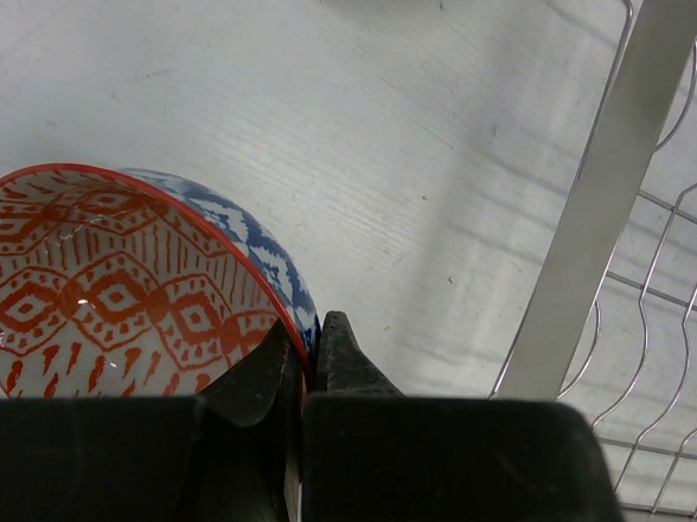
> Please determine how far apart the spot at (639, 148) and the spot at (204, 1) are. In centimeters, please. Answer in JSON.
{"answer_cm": 18.2}
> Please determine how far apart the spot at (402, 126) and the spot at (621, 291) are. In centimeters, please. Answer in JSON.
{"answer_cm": 18.3}
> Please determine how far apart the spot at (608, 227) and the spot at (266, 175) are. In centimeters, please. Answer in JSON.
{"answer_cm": 14.3}
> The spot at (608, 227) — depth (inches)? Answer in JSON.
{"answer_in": 7.3}
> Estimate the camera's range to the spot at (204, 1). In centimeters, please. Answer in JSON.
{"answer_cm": 18.6}
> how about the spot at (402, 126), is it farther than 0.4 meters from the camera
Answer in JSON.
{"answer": false}
